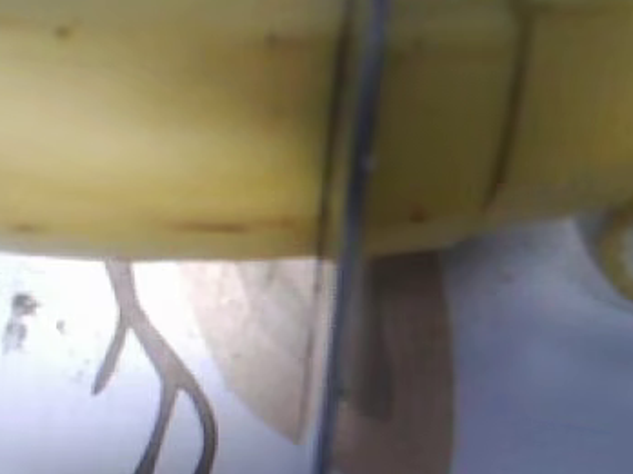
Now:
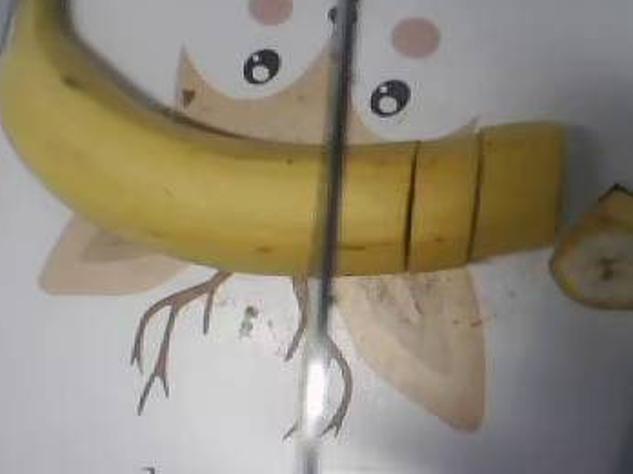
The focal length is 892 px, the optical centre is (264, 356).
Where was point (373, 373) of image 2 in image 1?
[253, 415]
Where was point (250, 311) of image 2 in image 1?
[20, 303]
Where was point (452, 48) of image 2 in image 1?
out of view
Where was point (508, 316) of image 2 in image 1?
[498, 319]
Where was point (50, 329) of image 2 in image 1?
out of view
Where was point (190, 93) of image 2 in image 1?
out of view
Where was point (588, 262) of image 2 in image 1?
out of view
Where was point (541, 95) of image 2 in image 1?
out of view
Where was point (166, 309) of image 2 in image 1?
out of view
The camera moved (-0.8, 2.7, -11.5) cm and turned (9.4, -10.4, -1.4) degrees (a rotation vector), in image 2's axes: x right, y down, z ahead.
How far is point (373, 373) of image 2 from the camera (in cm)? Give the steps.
Match in image 1: (253, 415)
Lens distortion: small
Without the rotation = (253, 415) rotated by (-9.4, 10.4, 1.4) degrees = (415, 569)
Disparity in y = 569 − 373 = 196 px
Pixels from centre = 569 − 356 = 213 px
Depth = (focal length × move down − pixels from centre × move ahead) ÷ disparity = (892 × 2.7 − 213 × (-11.5)) ÷ 196 = (2408.4 − (-2449.5)) ÷ 196 = 4857.9 ÷ 196 = 24.8 cm
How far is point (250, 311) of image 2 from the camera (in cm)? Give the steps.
Match in image 1: (20, 303)
Lens distortion: small
Without the rotation = (20, 303) rotated by (-9.4, 10.4, 1.4) degrees = (187, 446)
Disparity in y = 446 − 311 = 135 px
Pixels from centre = 446 − 356 = 90 px
Depth = (focal length × move down − pixels from centre × move ahead) ÷ disparity = (892 × 2.7 − 90 × (-11.5)) ÷ 135 = (2408.4 − (-1035)) ÷ 135 = 3443.4 ÷ 135 = 25.5 cm
